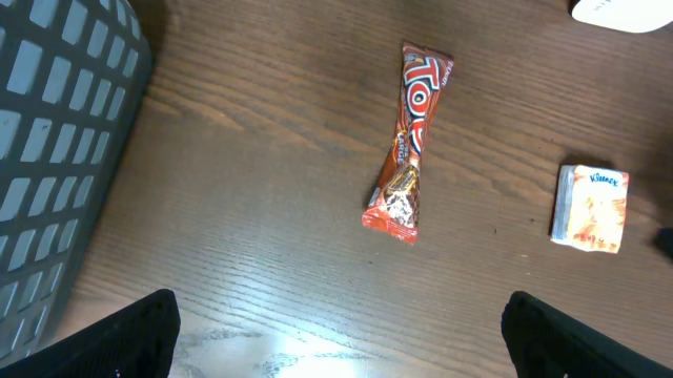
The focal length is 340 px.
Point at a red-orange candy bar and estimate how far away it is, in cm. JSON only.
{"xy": [391, 213], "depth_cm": 30.3}
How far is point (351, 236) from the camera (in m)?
0.326
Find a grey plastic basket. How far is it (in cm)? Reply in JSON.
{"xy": [76, 59], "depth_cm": 20.3}
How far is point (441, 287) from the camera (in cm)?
33.0
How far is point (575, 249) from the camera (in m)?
0.335
